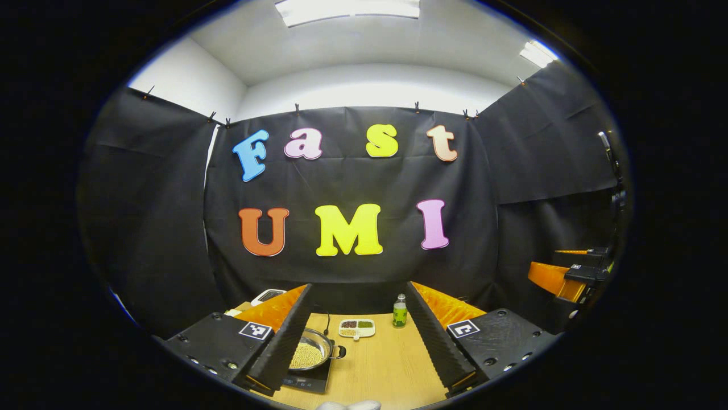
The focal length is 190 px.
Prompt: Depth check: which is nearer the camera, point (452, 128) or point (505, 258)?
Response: point (505, 258)

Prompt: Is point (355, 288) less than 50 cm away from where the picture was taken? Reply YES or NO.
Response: NO.

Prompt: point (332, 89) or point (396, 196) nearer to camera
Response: point (396, 196)

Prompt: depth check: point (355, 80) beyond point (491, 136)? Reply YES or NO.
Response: YES.

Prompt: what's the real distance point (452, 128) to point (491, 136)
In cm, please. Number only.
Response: 27.7

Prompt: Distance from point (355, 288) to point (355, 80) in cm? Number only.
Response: 165.0

